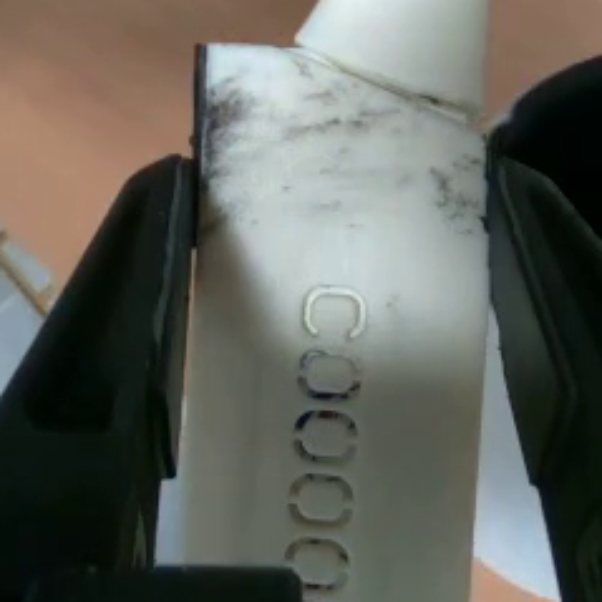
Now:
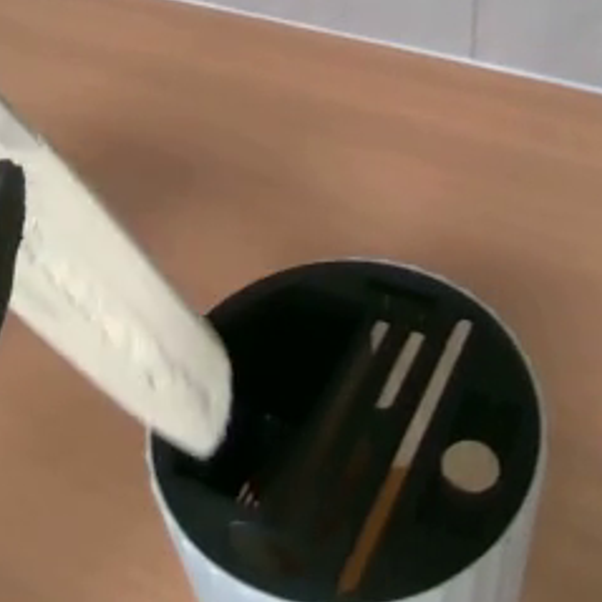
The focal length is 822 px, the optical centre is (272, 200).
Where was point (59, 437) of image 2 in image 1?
hidden
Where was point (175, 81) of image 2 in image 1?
out of view
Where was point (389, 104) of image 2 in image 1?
out of view
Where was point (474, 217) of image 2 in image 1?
out of view
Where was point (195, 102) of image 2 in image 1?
out of view
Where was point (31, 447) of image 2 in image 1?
hidden
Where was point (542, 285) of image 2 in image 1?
out of view
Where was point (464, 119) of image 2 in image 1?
out of view
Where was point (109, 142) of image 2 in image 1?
out of view
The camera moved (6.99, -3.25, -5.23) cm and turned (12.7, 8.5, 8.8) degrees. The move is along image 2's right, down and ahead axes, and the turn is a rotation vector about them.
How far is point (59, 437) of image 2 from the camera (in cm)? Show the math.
Match in image 1: hidden, so can't triangulate
Estimated depth ~ 51.9 cm
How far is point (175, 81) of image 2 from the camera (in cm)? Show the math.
Match in image 1: out of view, so can't triangulate
Estimated depth ~ 79.6 cm
